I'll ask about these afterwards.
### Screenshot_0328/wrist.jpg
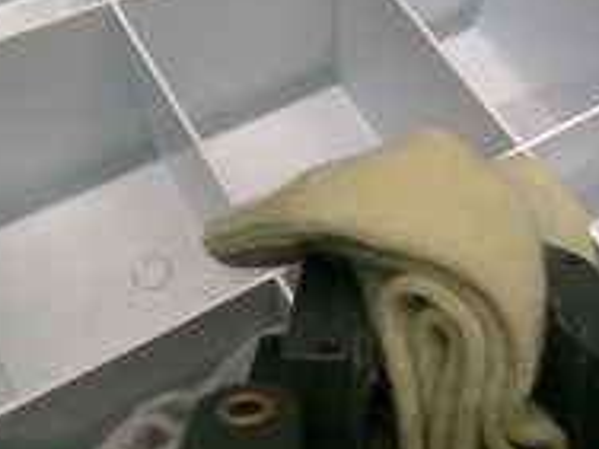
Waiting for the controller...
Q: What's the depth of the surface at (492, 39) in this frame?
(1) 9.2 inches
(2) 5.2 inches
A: (1) 9.2 inches
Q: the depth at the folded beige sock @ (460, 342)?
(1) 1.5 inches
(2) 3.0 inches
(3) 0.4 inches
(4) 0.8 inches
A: (2) 3.0 inches
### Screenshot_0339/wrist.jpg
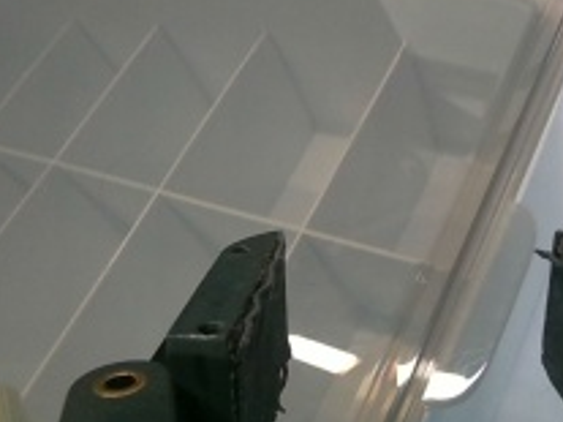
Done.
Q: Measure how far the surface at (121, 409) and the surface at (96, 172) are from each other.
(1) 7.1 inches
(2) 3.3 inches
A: (1) 7.1 inches
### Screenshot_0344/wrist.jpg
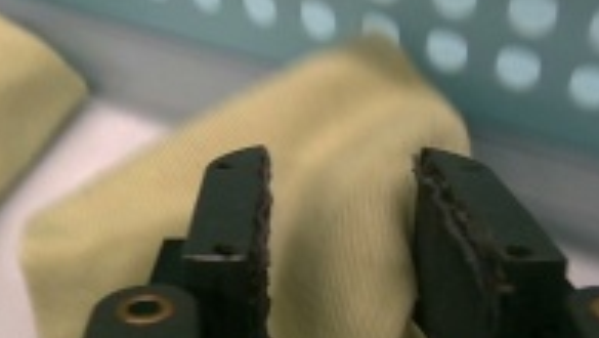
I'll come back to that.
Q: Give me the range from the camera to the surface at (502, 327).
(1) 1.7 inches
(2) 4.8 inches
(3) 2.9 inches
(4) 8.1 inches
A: (3) 2.9 inches
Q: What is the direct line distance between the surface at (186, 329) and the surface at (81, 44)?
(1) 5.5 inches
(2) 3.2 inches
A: (1) 5.5 inches
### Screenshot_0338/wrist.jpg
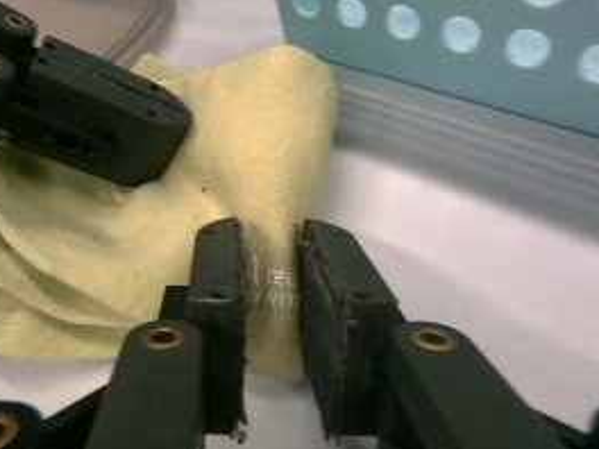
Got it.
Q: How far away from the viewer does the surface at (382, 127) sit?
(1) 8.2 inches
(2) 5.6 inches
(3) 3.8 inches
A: (2) 5.6 inches
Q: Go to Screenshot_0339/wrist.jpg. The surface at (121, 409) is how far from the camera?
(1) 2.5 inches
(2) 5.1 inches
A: (1) 2.5 inches
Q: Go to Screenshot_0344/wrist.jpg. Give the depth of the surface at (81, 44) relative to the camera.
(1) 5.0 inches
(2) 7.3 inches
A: (2) 7.3 inches
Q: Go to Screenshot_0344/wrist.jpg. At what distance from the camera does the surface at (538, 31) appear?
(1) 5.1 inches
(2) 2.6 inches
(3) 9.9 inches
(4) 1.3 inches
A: (1) 5.1 inches
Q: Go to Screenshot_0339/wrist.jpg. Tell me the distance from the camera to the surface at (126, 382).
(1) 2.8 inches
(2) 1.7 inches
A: (1) 2.8 inches
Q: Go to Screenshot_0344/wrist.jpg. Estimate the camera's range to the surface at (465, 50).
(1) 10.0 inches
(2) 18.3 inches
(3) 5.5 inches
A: (3) 5.5 inches
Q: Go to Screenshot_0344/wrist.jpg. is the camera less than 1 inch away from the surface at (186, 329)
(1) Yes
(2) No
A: (2) No
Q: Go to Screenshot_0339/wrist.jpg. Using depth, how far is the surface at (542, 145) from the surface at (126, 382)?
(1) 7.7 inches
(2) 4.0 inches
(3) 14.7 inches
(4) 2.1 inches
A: (2) 4.0 inches
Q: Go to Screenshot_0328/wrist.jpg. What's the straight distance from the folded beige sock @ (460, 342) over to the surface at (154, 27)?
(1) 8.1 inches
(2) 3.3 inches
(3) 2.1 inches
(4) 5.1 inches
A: (4) 5.1 inches
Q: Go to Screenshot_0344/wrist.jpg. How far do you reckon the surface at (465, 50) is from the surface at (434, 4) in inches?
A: 0.5 inches.
